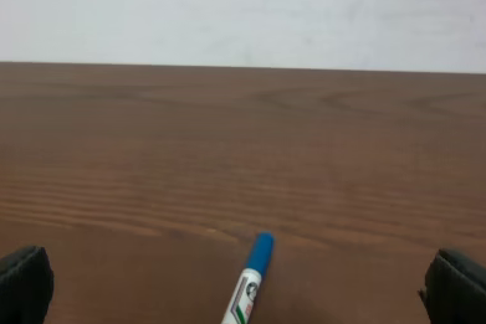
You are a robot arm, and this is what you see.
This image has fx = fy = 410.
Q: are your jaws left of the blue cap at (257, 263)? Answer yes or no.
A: Yes
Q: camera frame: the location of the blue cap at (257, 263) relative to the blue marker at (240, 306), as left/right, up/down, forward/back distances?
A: 0.013 m right; 0.017 m up; 0.030 m forward
